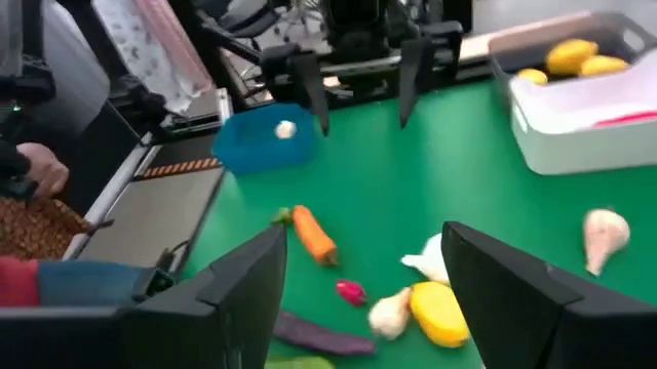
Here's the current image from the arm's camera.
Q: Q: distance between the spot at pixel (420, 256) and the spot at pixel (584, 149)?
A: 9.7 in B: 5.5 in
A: A
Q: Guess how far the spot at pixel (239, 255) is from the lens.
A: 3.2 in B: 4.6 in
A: A
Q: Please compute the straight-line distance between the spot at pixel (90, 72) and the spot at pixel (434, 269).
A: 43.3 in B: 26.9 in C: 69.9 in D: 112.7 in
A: D
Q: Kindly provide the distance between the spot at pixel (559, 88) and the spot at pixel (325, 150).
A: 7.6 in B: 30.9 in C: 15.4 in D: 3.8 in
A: C
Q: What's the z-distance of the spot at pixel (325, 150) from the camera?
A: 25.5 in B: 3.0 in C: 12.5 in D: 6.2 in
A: A
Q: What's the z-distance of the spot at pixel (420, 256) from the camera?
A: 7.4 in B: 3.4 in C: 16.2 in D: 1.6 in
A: C
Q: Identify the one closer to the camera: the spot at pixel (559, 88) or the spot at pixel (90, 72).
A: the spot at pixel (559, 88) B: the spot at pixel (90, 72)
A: A
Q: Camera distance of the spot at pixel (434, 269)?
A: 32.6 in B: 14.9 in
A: B
